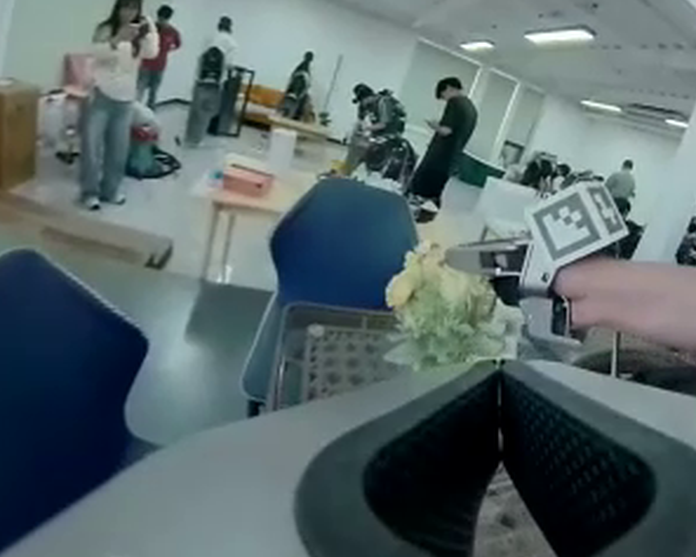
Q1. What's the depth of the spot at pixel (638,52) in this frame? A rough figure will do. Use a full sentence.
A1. From the lens, the spot at pixel (638,52) is about 2.5 meters away.

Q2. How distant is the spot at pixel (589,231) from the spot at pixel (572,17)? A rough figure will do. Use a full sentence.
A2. In the real scene, the spot at pixel (572,17) and the spot at pixel (589,231) are separated by 4.2 meters, point to point.

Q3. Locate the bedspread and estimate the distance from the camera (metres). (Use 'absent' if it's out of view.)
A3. absent

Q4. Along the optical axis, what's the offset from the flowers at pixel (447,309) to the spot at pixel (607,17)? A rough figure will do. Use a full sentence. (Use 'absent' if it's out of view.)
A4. The depth of the spot at pixel (607,17) minus the depth of the flowers at pixel (447,309) comes out to 1.9 meters.

